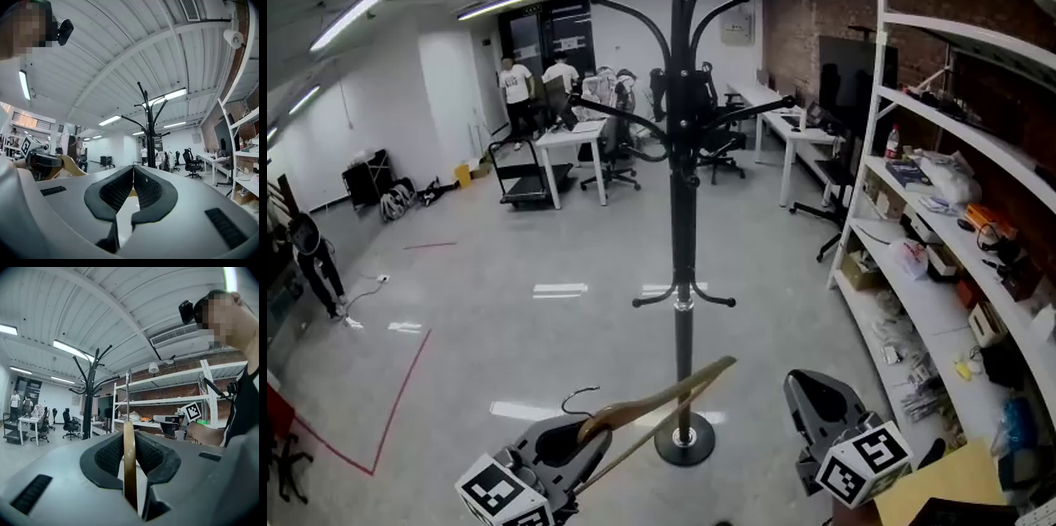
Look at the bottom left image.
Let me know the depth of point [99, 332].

It's 135.1cm away.

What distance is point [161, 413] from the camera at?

Close to 184.2cm.

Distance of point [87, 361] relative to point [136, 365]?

Straight line: 178.1cm.

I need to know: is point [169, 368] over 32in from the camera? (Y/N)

Y

